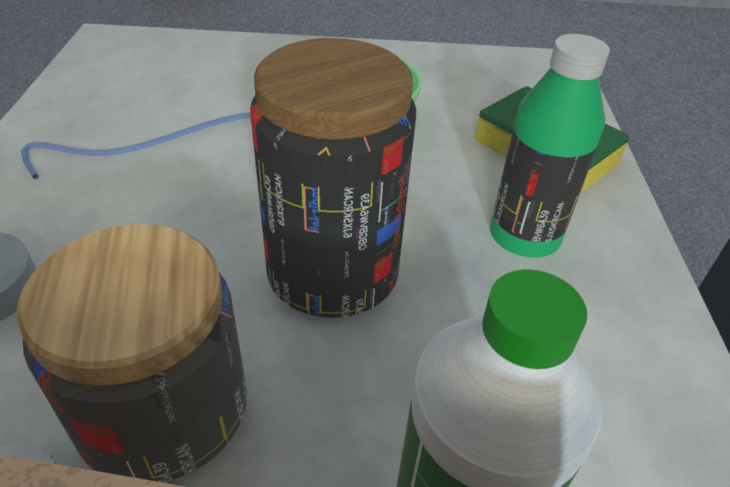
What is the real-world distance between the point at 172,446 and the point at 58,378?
0.199ft

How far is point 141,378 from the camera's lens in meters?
0.24

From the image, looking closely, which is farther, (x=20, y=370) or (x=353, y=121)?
(x=20, y=370)

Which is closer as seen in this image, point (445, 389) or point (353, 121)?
point (445, 389)

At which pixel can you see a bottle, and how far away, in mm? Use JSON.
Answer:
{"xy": [505, 393], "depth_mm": 193}

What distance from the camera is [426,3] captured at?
3034 mm

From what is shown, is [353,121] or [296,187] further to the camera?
[296,187]

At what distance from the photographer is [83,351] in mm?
234

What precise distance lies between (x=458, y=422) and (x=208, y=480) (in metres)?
0.16

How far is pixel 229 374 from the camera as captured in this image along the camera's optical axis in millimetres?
284

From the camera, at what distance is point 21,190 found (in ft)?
1.49

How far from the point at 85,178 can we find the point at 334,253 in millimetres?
245

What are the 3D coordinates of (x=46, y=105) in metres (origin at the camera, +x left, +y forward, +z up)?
(0.281, 0.537, 0.122)

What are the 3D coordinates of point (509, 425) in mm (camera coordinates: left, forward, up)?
(-46, 194, -58)

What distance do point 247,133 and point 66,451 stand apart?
0.29 m

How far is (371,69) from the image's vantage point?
0.31 metres

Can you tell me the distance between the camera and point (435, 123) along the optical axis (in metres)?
0.54

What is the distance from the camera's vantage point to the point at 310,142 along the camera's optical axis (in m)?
0.29
